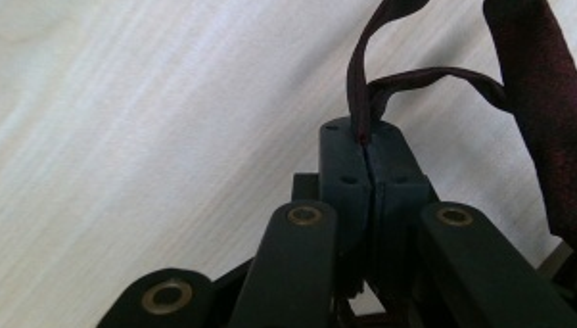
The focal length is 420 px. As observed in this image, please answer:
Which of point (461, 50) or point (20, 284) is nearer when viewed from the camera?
point (461, 50)

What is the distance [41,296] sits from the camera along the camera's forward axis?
0.485ft

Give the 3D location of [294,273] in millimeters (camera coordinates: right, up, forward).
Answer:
(1, -16, 63)

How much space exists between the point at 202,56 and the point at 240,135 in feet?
0.092

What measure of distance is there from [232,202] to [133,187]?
3.3 cm

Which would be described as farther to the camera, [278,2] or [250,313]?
[278,2]

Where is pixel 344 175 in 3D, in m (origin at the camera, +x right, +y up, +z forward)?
(0.012, -0.002, 0.088)

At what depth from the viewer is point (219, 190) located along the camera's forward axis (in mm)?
136

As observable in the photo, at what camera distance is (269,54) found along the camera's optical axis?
13.2 centimetres

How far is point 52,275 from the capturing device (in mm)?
147

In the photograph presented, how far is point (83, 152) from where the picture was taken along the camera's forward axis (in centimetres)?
14.3

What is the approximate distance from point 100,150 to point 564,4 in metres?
0.153

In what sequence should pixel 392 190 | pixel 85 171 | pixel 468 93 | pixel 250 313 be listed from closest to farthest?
pixel 250 313, pixel 392 190, pixel 468 93, pixel 85 171

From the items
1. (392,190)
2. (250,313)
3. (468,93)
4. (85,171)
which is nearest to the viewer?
(250,313)

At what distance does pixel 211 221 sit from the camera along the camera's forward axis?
5.41 inches

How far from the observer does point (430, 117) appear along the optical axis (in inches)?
4.92

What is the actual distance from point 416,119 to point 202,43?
7.2cm

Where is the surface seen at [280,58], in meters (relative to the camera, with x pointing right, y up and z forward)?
(-0.002, 0.033, 0.131)

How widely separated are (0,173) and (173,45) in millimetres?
73

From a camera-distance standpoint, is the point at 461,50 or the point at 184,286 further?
the point at 461,50

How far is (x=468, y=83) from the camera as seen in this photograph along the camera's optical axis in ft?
0.402

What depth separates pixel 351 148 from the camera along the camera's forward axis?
3.85 inches

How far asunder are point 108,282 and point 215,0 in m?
0.099
